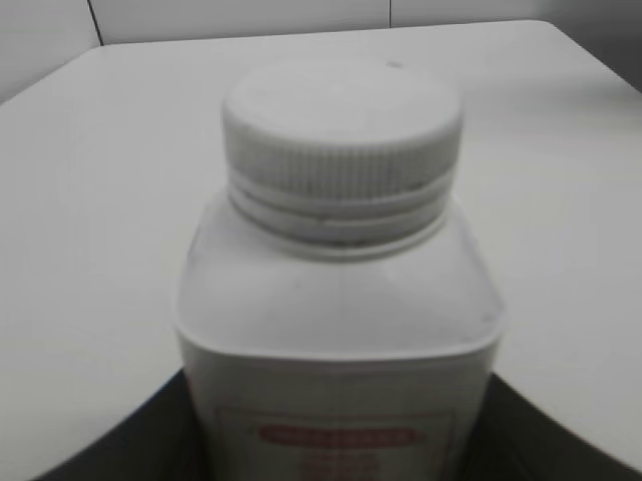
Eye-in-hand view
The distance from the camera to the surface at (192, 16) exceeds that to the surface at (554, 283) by 37.5cm.
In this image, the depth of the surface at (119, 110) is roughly 42.3cm.
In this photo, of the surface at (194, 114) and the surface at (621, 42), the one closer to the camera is the surface at (194, 114).
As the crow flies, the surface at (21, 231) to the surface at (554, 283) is 27.3cm.
